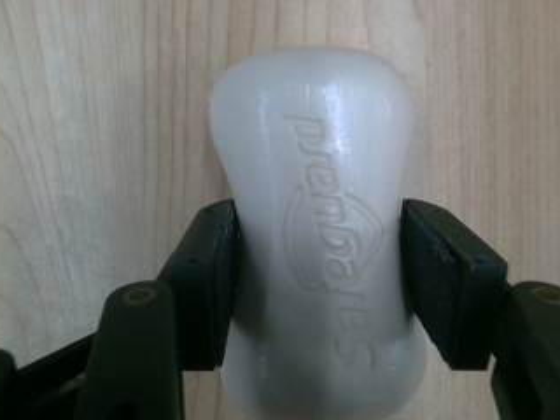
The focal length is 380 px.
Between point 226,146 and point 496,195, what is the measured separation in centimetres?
8.2

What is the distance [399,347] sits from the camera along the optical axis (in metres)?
0.084

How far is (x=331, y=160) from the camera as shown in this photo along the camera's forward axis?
7.9 centimetres

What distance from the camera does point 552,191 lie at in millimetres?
112

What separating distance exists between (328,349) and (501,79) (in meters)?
0.094

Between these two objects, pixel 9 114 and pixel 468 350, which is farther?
pixel 9 114

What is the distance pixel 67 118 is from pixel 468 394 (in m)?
0.148

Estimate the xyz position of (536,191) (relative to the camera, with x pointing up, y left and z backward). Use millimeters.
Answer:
(6, -78, -113)

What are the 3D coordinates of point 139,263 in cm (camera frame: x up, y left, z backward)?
(-1.6, 4.2, -11.6)

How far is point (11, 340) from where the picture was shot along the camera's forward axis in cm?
11.7

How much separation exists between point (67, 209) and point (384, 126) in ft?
0.311

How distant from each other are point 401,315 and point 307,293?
0.075 ft

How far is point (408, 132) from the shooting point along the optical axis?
0.279 feet

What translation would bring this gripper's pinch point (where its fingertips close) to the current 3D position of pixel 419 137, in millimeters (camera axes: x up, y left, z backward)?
(28, -30, -1)

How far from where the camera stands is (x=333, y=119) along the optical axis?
3.07 inches

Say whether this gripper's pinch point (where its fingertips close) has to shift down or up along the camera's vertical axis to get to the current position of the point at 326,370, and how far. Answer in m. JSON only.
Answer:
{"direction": "down", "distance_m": 0.028}

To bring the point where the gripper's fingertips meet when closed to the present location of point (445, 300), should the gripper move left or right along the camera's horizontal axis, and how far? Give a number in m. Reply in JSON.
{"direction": "right", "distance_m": 0.021}

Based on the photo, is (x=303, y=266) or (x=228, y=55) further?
(x=228, y=55)

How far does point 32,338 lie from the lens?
4.61 inches

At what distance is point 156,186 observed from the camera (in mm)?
115

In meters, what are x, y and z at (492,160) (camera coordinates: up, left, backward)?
(0.015, -0.064, -0.113)

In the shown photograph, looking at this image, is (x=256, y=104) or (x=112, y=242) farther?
(x=112, y=242)

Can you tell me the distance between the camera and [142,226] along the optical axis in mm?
115

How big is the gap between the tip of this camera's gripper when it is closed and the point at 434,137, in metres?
0.045

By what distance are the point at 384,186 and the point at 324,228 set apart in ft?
0.053
